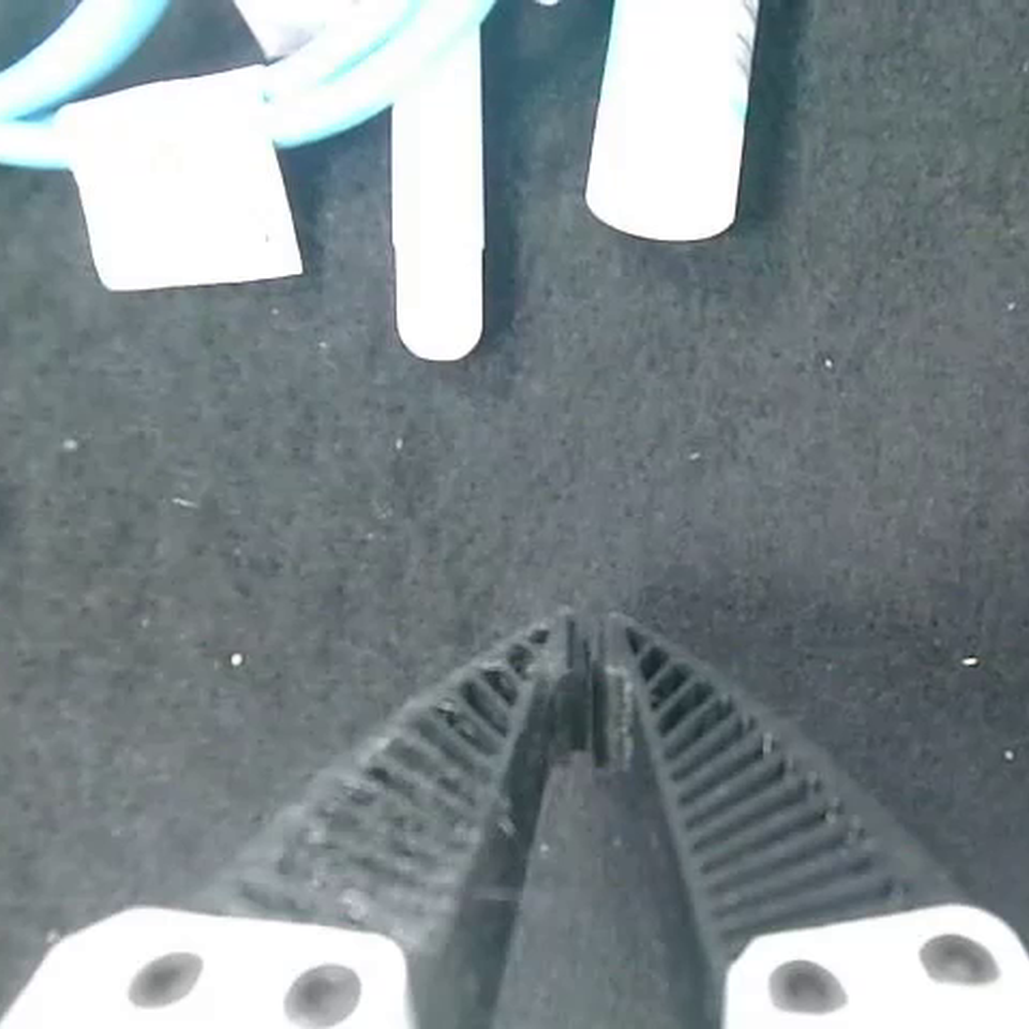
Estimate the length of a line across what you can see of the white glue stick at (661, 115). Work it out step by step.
Physical span ≈ 2.2 cm
Edge pixels: (598, 109), (745, 124)
Span in pixels = sqrt((745 - 598)^2 + (124 - 109)^2) = 148 px
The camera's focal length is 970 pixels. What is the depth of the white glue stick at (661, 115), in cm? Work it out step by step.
Depth = focal length * physical span / span in pixels = 970 * 2.2 / 148 = 14.4 cm
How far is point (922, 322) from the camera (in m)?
0.156
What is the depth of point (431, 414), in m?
0.162
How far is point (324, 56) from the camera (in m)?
0.141
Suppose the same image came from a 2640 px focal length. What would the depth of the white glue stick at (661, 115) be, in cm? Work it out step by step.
Depth = focal length * physical span / span in pixels = 2640 * 2.2 / 148 = 39.2 cm
